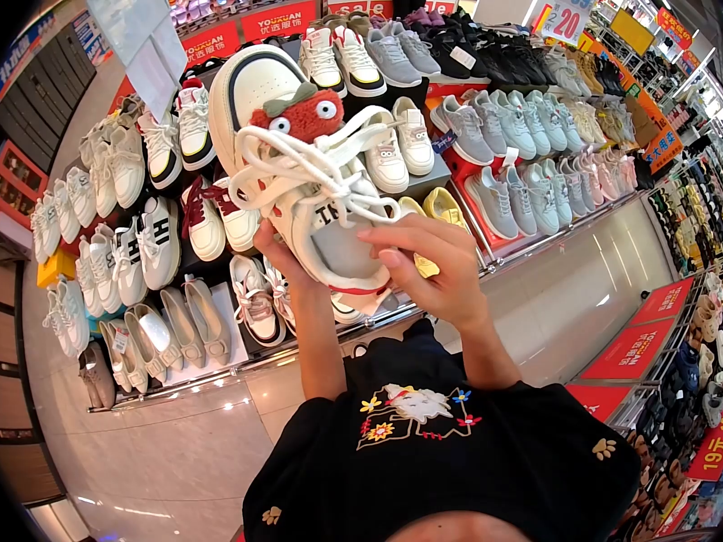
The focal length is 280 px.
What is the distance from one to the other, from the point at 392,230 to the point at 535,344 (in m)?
1.847

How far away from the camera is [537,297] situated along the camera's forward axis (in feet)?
5.309

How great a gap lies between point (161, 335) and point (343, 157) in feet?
2.389

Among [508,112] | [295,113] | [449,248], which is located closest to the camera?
[295,113]

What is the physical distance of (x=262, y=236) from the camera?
0.818ft

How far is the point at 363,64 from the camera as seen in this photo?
55.5cm

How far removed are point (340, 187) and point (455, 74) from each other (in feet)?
2.548

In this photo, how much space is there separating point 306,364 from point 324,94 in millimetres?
334

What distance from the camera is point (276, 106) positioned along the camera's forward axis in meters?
0.143

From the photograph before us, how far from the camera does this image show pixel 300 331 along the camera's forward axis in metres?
0.352

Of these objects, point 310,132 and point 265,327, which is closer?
point 310,132

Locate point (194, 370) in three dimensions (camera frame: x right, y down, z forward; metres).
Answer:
(-0.466, 0.274, 0.634)

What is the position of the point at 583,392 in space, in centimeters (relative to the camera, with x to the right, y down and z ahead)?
(122.9, 70.3, 107.9)

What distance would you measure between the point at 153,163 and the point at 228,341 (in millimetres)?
484

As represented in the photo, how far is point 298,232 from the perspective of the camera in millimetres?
200

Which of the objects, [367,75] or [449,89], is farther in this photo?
[449,89]

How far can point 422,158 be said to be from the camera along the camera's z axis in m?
0.657

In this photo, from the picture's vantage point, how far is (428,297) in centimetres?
21.4

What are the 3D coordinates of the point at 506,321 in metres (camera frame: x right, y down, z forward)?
(0.884, 0.315, 1.524)

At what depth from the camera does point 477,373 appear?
32.9cm

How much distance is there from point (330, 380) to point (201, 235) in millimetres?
441

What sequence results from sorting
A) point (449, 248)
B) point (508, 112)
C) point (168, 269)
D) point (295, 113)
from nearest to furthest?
point (295, 113) < point (449, 248) < point (168, 269) < point (508, 112)

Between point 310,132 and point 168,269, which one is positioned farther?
point 168,269
